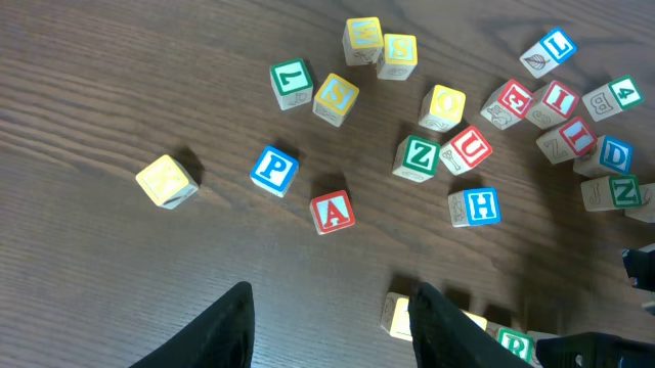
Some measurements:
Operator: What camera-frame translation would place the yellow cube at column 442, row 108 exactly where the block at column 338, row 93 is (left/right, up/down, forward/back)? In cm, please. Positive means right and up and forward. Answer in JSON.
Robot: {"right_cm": -9.3, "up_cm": 1.1, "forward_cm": -0.9}
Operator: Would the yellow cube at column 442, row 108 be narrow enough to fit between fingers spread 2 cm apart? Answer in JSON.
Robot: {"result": false}
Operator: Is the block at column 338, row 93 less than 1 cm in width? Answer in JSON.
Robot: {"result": false}
